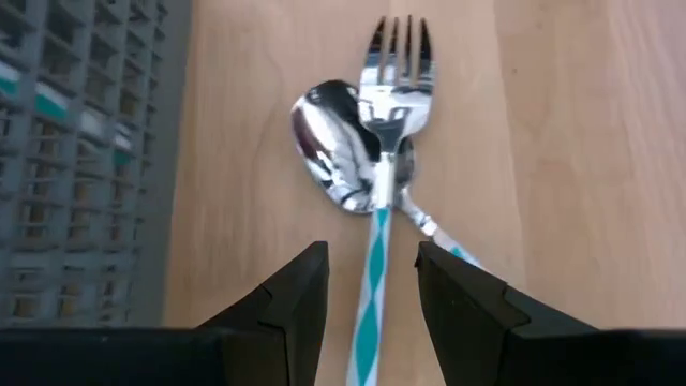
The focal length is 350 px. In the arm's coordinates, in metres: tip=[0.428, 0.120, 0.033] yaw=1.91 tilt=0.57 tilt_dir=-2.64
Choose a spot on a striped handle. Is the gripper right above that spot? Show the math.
Striped handle: pixel (362, 366)
Spot straight below the gripper: (379, 259)
Error right in the image ~ -0.008 m
Error up in the image ~ -0.040 m
Image right, in the arm's axes = (cos(yaw), sin(yaw)) = (cos(1.91), sin(1.91)) = (-0.333, 0.943)
Image up, in the arm's axes = (-sin(yaw), cos(yaw)) = (-0.943, -0.333)
Move = error right * image right + error up * image up = -0.008 * (-0.333, 0.943) + (-0.040) * (-0.943, -0.333) = (0.040, 0.006) m
New position = tip + move = (0.428, 0.120) + (0.040, 0.006) = (0.468, 0.126) m
Distance to move = sqrt(0.040**2 + 0.006**2) = 0.040 m
Lined up (within 0.02 m)? 0.040 >= 0.02, so no
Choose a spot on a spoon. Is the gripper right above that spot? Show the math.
Spoon: pixel (339, 150)
Spot straight below the gripper: (379, 259)
Error right in the image ~ -0.015 m
Error up in the image ~ 0.045 m
Image right, in the arm's axes = (cos(yaw), sin(yaw)) = (cos(1.91), sin(1.91)) = (-0.333, 0.943)
Image up, in the arm's axes = (-sin(yaw), cos(yaw)) = (-0.943, -0.333)
Move = error right * image right + error up * image up = -0.015 * (-0.333, 0.943) + 0.045 * (-0.943, -0.333) = (-0.037, -0.029) m
New position = tip + move = (0.428, 0.120) + (-0.037, -0.029) = (0.391, 0.091) m
Distance to move = sqrt((-0.037)**2 + (-0.029)**2) = 0.047 m
Lined up (within 0.02 m)? 0.047 >= 0.02, so no
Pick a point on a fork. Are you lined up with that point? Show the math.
Fork: pixel (397, 79)
Spot straight below the gripper: (379, 259)
Error right in the image ~ 0.009 m
Error up in the image ~ 0.072 m
Image right, in the arm's axes = (cos(yaw), sin(yaw)) = (cos(1.91), sin(1.91)) = (-0.333, 0.943)
Image up, in the arm's axes = (-sin(yaw), cos(yaw)) = (-0.943, -0.333)
Move = error right * image right + error up * image up = 0.009 * (-0.333, 0.943) + 0.072 * (-0.943, -0.333) = (-0.071, -0.015) m
New position = tip + move = (0.428, 0.120) + (-0.071, -0.015) = (0.357, 0.105) m
Distance to move = sqrt((-0.071)**2 + (-0.015)**2) = 0.073 m
Lined up (within 0.02 m)? 0.073 >= 0.02, so no
